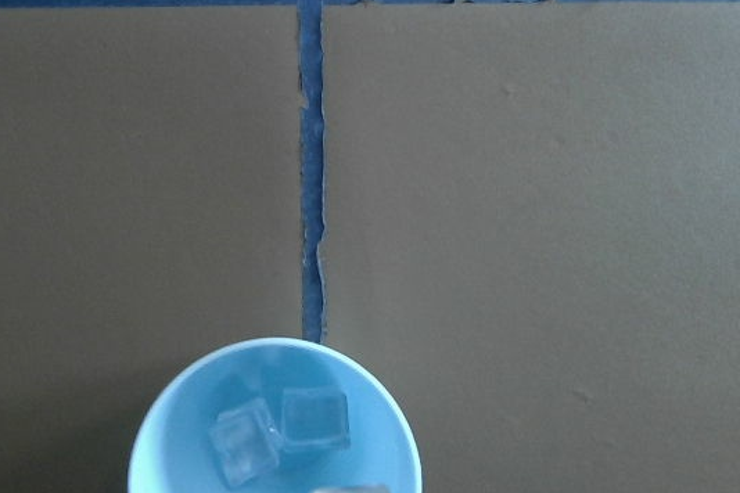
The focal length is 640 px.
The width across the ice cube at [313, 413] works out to 2.5cm.
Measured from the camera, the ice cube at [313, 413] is 24.5cm away.
